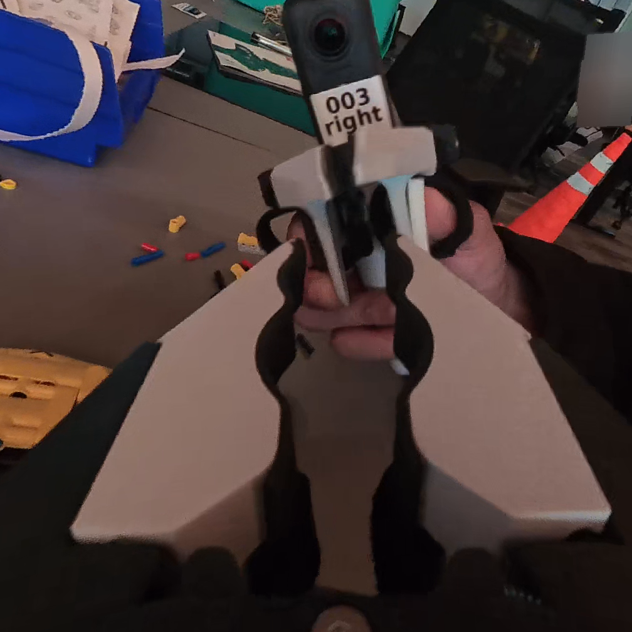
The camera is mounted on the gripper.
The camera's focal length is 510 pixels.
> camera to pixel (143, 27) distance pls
Roughly 51.7 centimeters from the viewpoint.
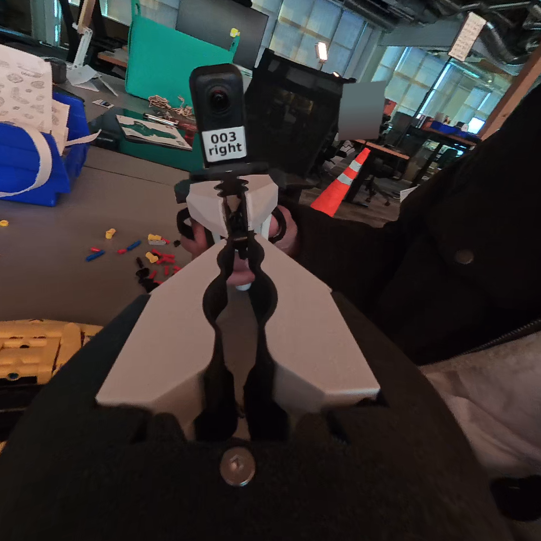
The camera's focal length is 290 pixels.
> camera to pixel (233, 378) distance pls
Roughly 26.8 centimeters from the viewpoint.
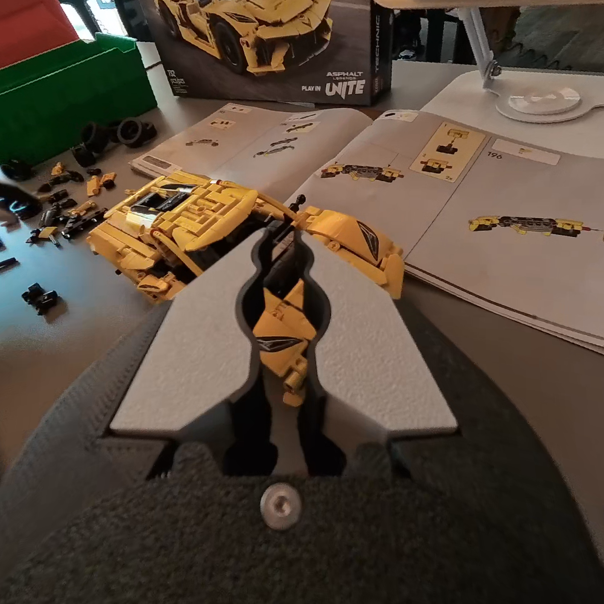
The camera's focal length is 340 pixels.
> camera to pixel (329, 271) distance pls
Roughly 10.7 centimeters from the viewpoint.
